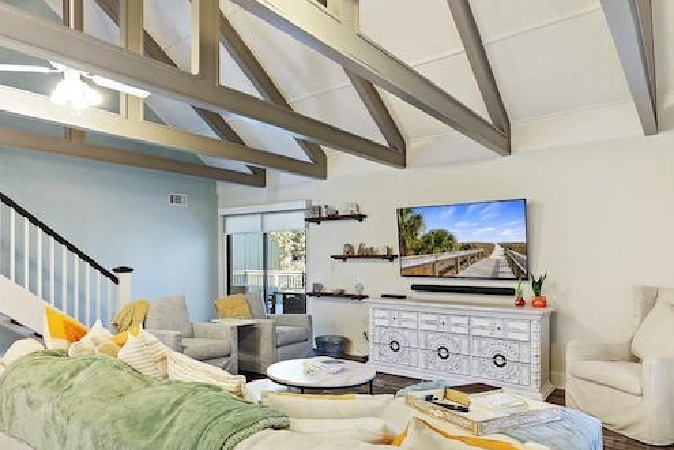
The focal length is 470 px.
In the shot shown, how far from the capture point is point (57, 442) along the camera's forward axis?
1.85 meters

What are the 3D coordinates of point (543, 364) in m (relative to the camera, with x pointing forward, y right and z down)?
(4.61, 1.99, 1.36)

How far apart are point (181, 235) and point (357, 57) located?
5444mm

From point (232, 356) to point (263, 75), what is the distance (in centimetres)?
328

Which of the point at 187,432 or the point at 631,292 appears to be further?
the point at 631,292

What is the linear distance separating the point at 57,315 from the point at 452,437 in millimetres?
2596

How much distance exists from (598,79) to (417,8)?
1.75m

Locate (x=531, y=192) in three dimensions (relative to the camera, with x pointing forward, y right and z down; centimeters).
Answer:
(511, 203, -33)

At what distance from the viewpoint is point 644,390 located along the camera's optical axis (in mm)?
3462

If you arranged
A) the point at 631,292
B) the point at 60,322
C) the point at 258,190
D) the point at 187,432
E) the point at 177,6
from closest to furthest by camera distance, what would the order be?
the point at 187,432
the point at 60,322
the point at 631,292
the point at 177,6
the point at 258,190

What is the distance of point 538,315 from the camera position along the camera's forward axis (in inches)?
175

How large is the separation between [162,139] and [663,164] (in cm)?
466

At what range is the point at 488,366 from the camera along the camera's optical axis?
471 centimetres

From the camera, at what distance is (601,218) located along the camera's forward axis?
4705 millimetres

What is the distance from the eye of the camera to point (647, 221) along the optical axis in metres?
4.48

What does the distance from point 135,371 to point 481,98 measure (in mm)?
4253

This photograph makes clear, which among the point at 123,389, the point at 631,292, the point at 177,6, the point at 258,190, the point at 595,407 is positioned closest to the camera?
the point at 123,389

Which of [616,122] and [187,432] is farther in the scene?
[616,122]

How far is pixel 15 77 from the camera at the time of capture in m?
5.71

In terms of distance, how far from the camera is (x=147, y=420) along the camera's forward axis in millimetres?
1562

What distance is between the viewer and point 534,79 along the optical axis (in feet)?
15.3

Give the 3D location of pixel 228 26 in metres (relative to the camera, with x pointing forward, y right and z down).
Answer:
(5.29, -1.22, -2.20)

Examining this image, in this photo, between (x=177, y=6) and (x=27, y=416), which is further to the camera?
(x=177, y=6)
